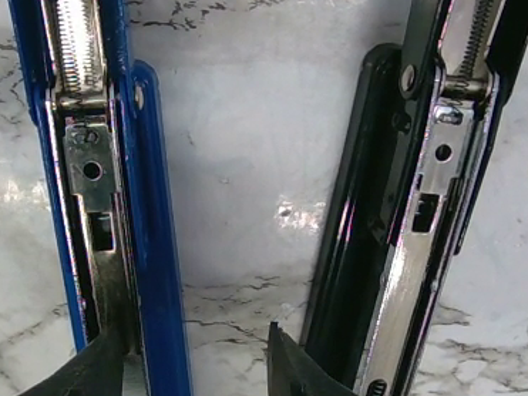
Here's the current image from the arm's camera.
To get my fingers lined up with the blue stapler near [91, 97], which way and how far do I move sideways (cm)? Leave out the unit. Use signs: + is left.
2.2
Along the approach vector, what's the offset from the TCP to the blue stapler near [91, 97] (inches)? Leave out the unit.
1.2
